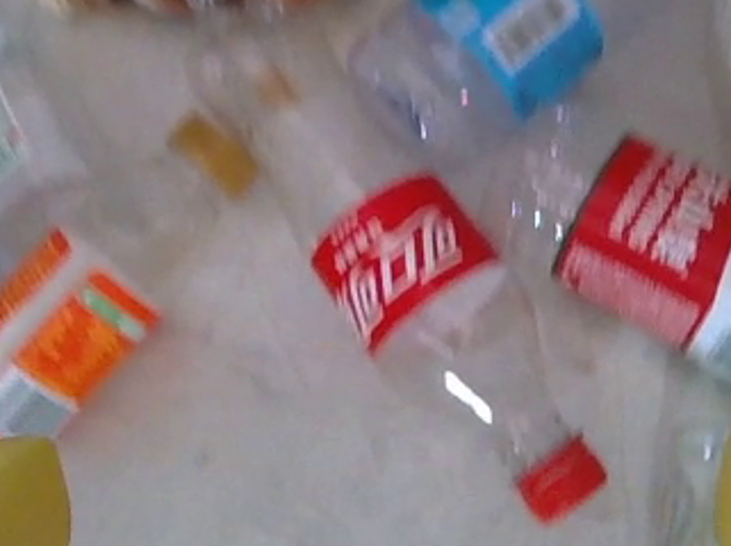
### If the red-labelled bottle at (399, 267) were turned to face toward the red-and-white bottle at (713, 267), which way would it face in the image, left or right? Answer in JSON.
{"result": "right"}

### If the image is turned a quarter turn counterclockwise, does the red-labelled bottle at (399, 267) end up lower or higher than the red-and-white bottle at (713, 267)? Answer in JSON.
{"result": "lower"}

